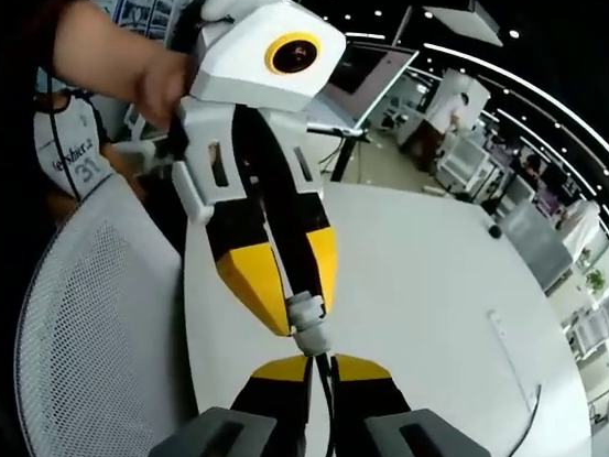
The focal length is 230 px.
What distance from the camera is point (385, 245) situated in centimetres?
45.6

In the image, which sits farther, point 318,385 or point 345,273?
point 345,273

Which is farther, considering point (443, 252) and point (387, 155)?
point (387, 155)

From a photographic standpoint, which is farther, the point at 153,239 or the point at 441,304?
the point at 441,304

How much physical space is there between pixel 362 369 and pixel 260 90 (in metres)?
0.143

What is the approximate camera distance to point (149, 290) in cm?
23.1

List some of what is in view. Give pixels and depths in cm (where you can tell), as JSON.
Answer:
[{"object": "black cable", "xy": [333, 434]}, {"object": "white table", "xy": [435, 290], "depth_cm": 39.9}, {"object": "white cable gland", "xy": [307, 316]}]

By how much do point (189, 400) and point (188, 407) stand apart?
10 millimetres

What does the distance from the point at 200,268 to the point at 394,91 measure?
522.3 cm

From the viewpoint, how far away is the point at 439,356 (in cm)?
28.9

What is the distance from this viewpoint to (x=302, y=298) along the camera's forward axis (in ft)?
0.358

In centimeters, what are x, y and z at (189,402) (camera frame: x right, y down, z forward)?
(-13.2, 19.1, 18.3)

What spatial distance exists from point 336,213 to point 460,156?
97.56 inches

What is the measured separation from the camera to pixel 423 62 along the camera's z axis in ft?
11.795

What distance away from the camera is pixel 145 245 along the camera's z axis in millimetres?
239

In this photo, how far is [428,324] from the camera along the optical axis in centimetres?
33.3

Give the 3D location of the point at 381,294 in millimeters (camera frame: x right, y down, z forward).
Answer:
(127, 108, 358)

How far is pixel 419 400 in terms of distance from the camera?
0.749 ft
